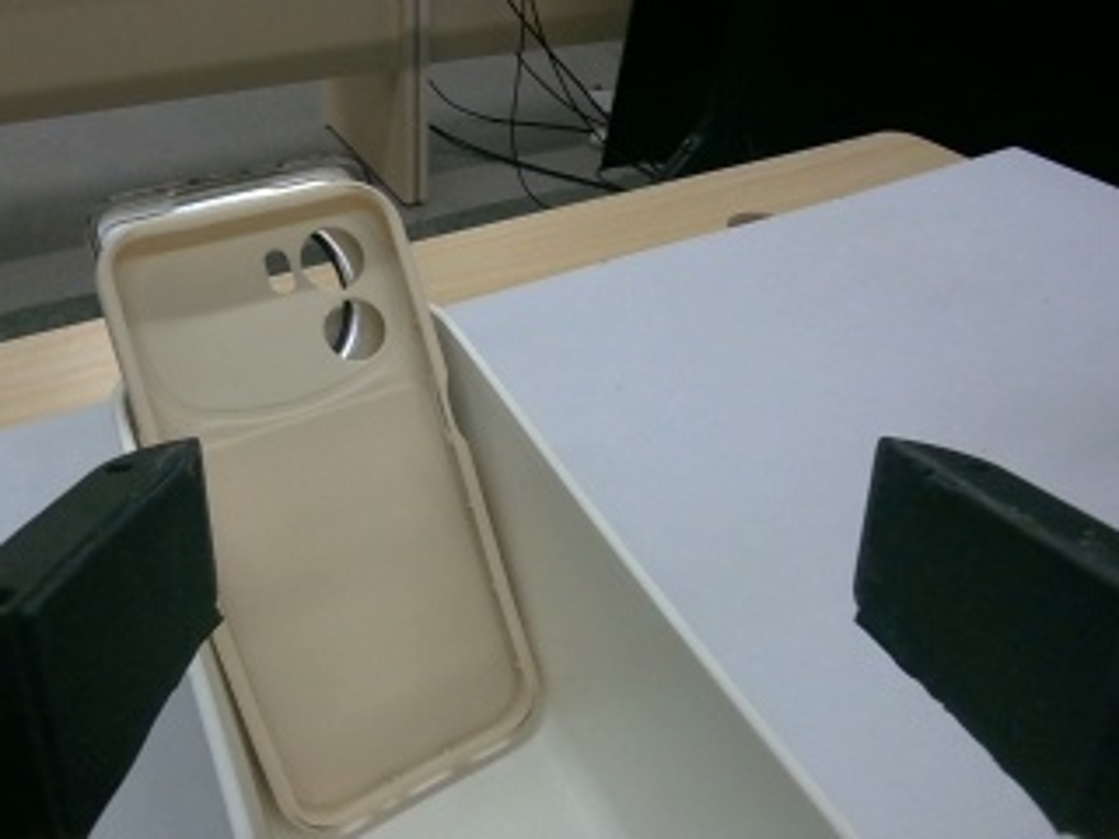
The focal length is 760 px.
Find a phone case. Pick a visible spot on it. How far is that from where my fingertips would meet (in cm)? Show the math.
Where the fingertips would meet: pixel (538, 470), depth ≈ 11.4 cm
Phone case: pixel (330, 526), depth ≈ 21.3 cm
Forward = object depth - fingertip depth = 21.3 - 11.4 = 9.9 cm
Right of the fingertips ≈ -5.0 cm
Down from the fingertips ≈ 2.2 cm
Distance = √(forward² + right² + down²) = √(9.9² + (-5.0)² + 2.2²) = 11.3 cm
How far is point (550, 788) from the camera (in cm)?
22.2
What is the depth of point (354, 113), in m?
1.944
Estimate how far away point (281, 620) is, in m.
0.208
